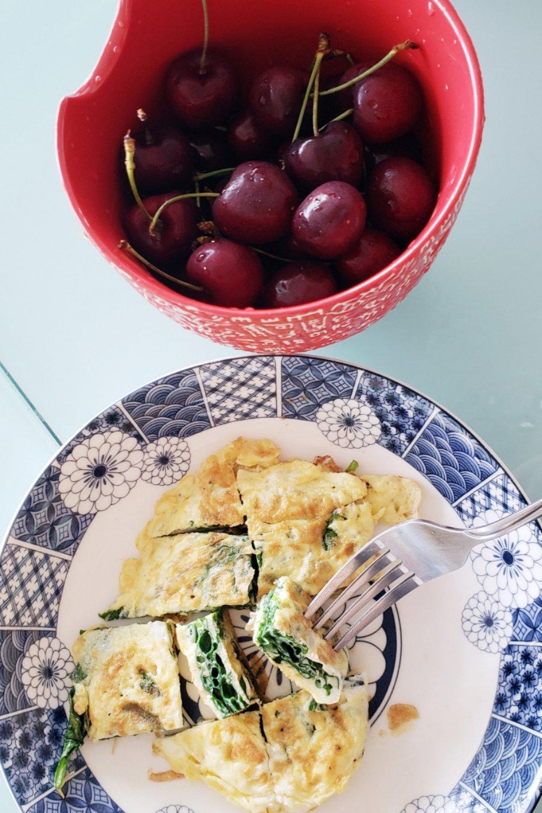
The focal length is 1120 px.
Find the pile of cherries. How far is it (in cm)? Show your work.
Pixel: (276, 179)
Edge pixels: (125, 218), (417, 143)
Apparent span = √((417 − 125)² + (218 − 143)²) = 301 px
Real span ≈ 11.1 cm
Distance from the camera = focal length × real span ÷ apparent span = 1120 × 11.1 ÷ 301 = 41.3 cm
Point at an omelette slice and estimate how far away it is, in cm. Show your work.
Pixel: (122, 686)
Edge pixels: (55, 784), (168, 624)
Apparent span = √((168 − 55)² + (784 − 624)²) = 196 px
Real span ≈ 8.1 cm
Distance from the camera = focal length × real span ÷ apparent span = 1120 × 8.1 ÷ 196 = 46.3 cm
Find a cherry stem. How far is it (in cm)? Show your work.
Pixel: (311, 79)
Edge pixels: (293, 141), (325, 34)
Apparent span = √((325 − 293)² + (141 − 34)²) = 112 px
Real span ≈ 4.0 cm
Distance from the camera = focal length × real span ÷ apparent span = 1120 × 4.0 ÷ 112 = 40.0 cm
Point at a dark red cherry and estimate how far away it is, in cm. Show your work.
Pixel: (256, 204)
Edge pixels: (231, 238), (280, 170)
Apparent span = √((280 − 231)² + (238 − 170)²) = 84 px
Real span ≈ 3.0 cm
Distance from the camera = focal length × real span ÷ apparent span = 1120 × 3.0 ÷ 84 = 40.0 cm
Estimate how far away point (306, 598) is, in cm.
46.0
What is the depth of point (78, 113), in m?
0.407
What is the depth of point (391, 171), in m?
0.401
